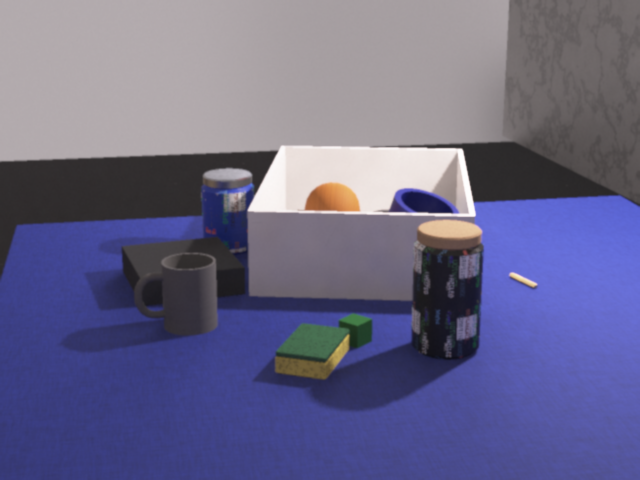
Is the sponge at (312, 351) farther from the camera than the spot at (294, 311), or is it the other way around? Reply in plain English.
From the camera's viewpoint, the farther of the sponge at (312, 351) and the spot at (294, 311) is the spot at (294, 311).
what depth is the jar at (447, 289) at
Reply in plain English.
The distance from the camera to the jar at (447, 289) is 1.25 m.
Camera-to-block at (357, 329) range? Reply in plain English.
The photo places the block at (357, 329) at a depth of 1.30 m.
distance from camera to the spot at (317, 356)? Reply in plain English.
From where the picture was taken, the spot at (317, 356) is about 1.22 m away.
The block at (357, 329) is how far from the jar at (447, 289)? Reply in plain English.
The distance separating the jar at (447, 289) and the block at (357, 329) is roughly 0.13 m.
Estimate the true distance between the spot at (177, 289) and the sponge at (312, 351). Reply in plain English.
The direct distance between the spot at (177, 289) and the sponge at (312, 351) works out to 0.20 m.
